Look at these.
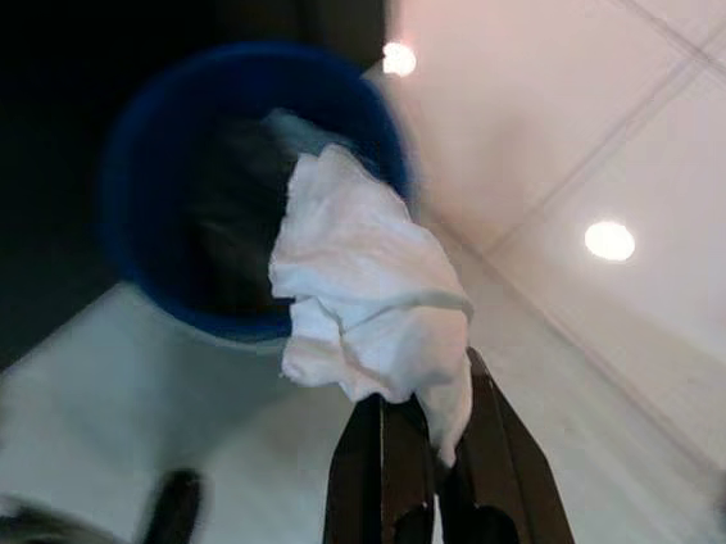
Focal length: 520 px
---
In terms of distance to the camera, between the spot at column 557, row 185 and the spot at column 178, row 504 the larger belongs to the spot at column 557, row 185.
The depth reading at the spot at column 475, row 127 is 830 millimeters.
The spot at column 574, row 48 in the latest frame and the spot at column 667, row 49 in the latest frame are 170 millimeters apart.
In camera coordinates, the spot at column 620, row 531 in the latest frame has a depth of 619 millimeters.
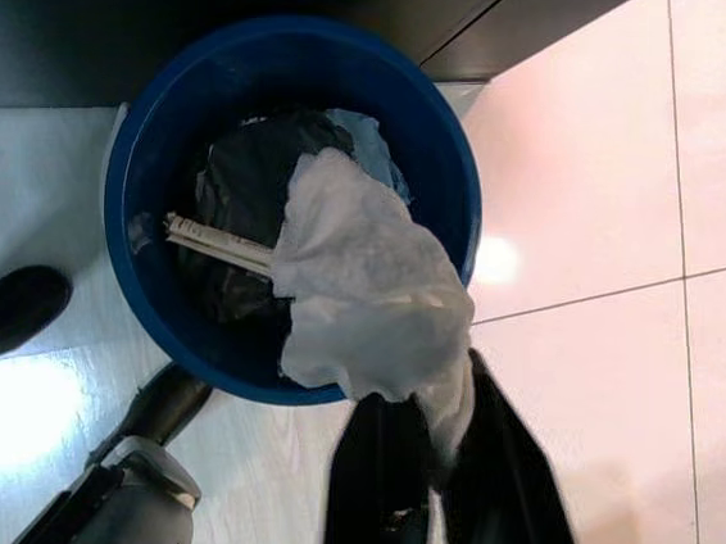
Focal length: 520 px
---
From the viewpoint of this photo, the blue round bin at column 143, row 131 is 369 millimeters away.
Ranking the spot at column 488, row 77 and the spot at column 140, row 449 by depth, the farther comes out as the spot at column 488, row 77.
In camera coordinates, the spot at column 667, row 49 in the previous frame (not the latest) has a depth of 888 millimeters.
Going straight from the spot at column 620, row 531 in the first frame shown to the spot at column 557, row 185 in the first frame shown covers 491 millimeters.
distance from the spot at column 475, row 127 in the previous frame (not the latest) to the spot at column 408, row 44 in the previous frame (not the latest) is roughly 193 millimeters
